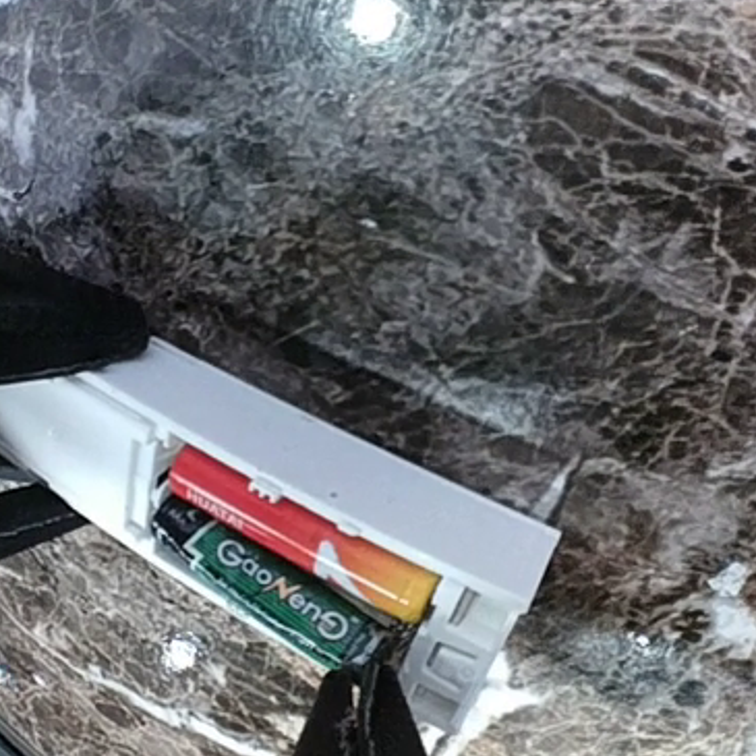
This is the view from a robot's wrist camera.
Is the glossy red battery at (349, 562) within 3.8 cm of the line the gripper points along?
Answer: yes
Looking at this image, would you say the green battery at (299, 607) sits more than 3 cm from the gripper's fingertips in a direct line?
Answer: no
